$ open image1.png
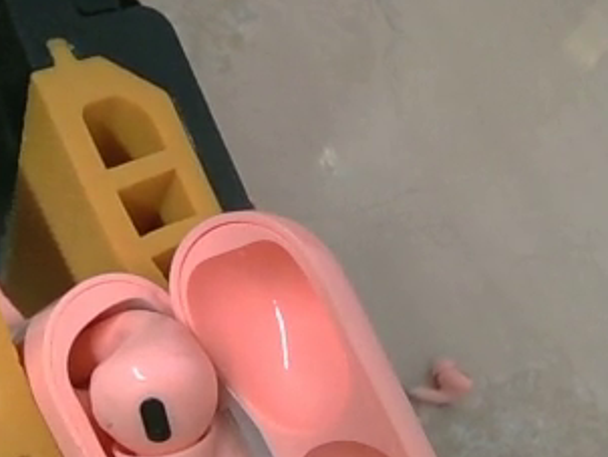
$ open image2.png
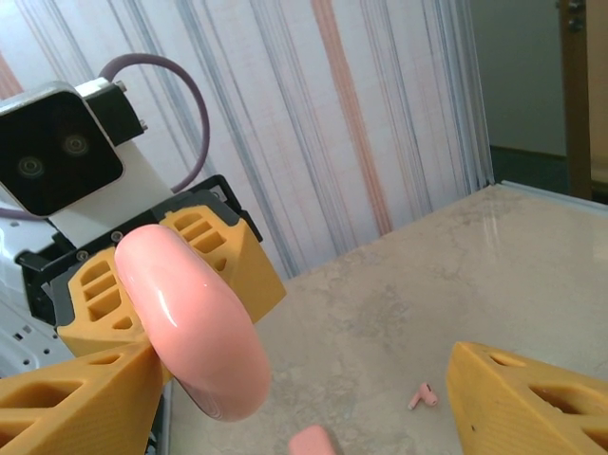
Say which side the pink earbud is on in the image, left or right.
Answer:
right
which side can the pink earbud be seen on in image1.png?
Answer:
left
